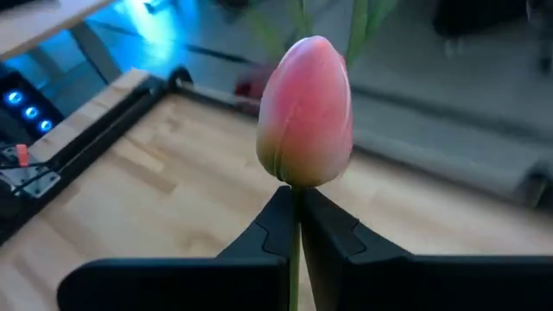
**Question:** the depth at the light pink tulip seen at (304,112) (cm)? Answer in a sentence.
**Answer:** The distance between the lens and the light pink tulip seen at (304,112) is 9.1 centimetres.

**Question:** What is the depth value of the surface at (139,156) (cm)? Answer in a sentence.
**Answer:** From the lens, the surface at (139,156) is about 54.0 centimetres away.

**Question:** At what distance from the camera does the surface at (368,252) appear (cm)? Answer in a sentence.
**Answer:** The range from the camera to the surface at (368,252) is 6.0 centimetres.

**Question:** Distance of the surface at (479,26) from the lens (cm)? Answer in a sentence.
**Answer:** The surface at (479,26) appears at a camera distance of 196.0 centimetres.

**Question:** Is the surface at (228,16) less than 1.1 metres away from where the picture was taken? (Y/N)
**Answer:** N

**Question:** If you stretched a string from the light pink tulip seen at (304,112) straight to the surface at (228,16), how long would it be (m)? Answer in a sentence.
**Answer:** As the crow flies, the light pink tulip seen at (304,112) to the surface at (228,16) is 2.937 metres.

